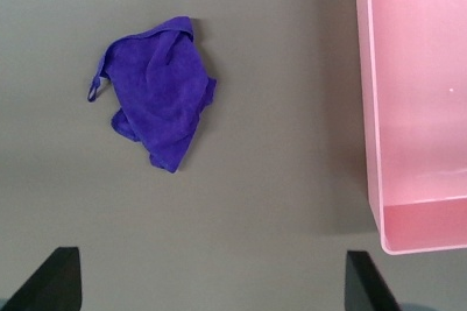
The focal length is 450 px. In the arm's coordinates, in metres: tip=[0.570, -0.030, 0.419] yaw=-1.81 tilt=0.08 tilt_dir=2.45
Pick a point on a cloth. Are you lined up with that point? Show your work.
Cloth: pixel (163, 86)
Spot straight below the gripper: (247, 78)
Error right in the image ≈ -0.102 m
Error up in the image ≈ -0.004 m
Image right, in the arm's axes = (cos(yaw), sin(yaw)) = (cos(-1.81), sin(-1.81)) = (-0.237, -0.972)
Image up, in the arm's axes = (-sin(yaw), cos(yaw)) = (0.972, -0.237)
Move = error right * image right + error up * image up = -0.102 * (-0.237, -0.972) + (-0.004) * (0.972, -0.237) = (0.020, 0.100) m
New position = tip + move = (0.570, -0.030) + (0.020, 0.100) = (0.590, 0.070) m
Length of the move = sqrt(0.020^2 + 0.100^2) = 0.102 m
Lined up (within 0.02 m)? 0.102 >= 0.02, so no
